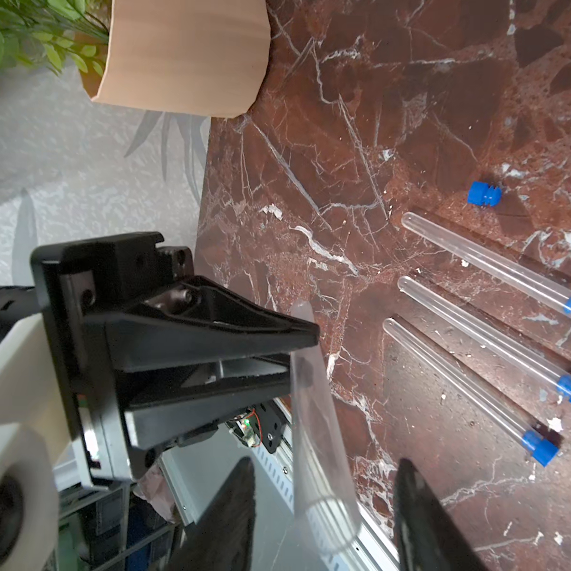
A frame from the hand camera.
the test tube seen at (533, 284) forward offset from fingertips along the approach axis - 14.3cm
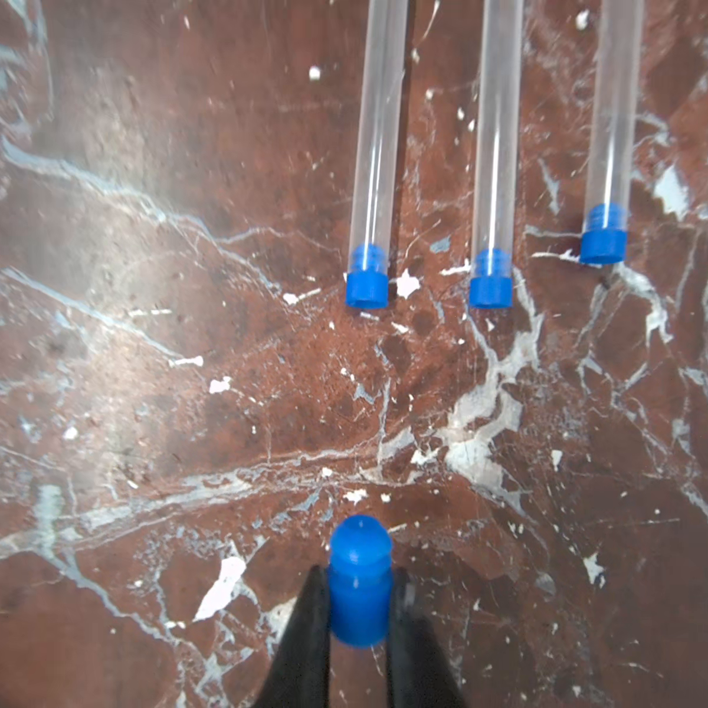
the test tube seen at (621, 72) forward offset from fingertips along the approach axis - 13.6cm
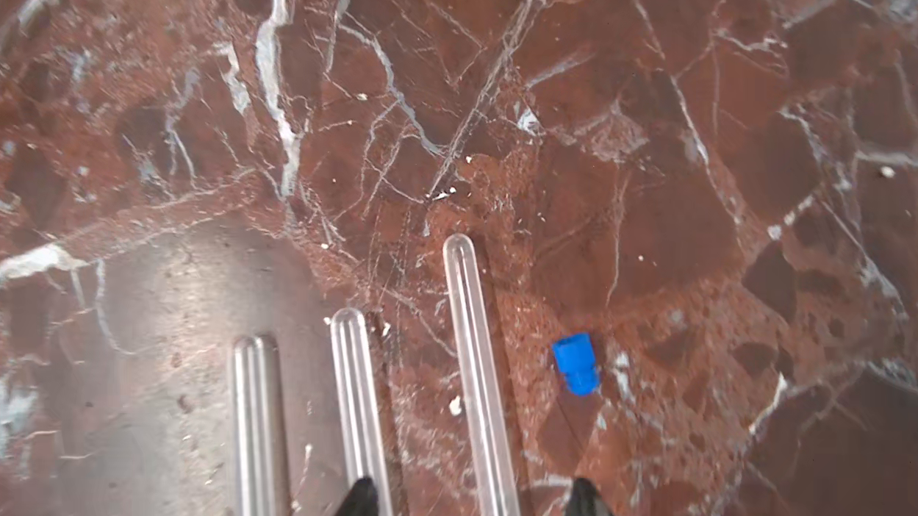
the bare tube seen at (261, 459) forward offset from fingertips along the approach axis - 7.8cm
